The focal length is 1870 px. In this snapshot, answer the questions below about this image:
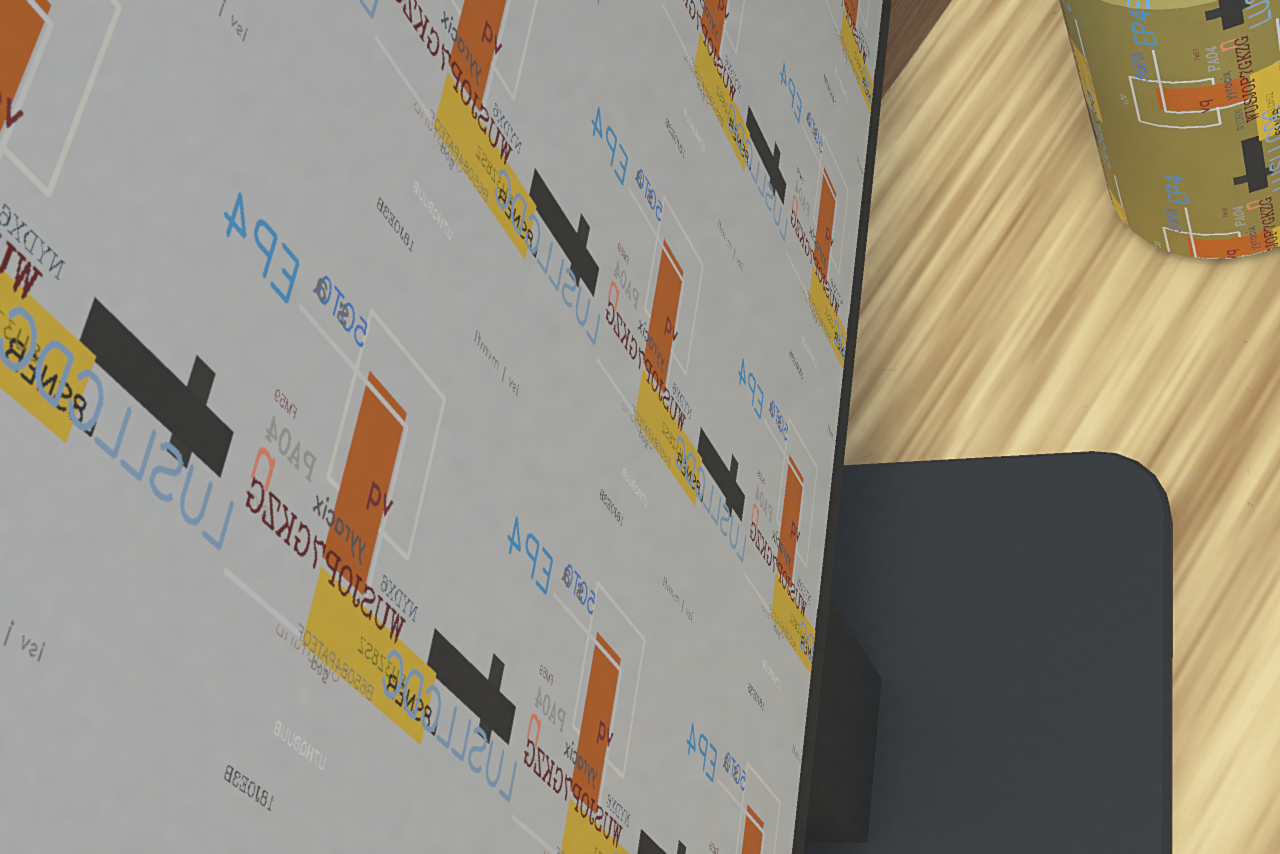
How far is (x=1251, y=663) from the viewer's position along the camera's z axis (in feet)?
1.89

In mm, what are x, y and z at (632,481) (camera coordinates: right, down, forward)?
(-2, 12, 394)

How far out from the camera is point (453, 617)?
0.32 metres

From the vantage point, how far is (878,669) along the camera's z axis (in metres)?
0.61

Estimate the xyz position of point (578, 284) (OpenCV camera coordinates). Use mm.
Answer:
(-12, -29, 375)

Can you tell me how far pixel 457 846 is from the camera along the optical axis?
1.027 ft

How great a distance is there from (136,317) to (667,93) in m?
0.21

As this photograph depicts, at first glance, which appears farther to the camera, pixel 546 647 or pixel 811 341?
pixel 811 341

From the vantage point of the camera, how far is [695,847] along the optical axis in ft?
1.36

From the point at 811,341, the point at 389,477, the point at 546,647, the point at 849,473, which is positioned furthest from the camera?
the point at 849,473

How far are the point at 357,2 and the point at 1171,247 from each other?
0.42 m

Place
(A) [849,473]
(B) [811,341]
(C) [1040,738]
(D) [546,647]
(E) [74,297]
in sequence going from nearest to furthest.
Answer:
(E) [74,297] → (D) [546,647] → (B) [811,341] → (C) [1040,738] → (A) [849,473]

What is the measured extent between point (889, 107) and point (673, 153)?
0.34 m

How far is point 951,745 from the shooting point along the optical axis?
58.5 cm

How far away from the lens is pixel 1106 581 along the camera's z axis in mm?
595

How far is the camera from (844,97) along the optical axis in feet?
1.87

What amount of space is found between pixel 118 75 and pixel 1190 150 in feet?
1.43

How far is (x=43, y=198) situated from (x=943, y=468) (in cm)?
45.0

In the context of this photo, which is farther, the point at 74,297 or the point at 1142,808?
the point at 1142,808

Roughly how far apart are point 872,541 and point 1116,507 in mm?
81

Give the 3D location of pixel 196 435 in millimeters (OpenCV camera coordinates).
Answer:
(-60, 1, 253)

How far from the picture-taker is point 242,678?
25.9cm

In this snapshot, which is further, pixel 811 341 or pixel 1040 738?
pixel 1040 738
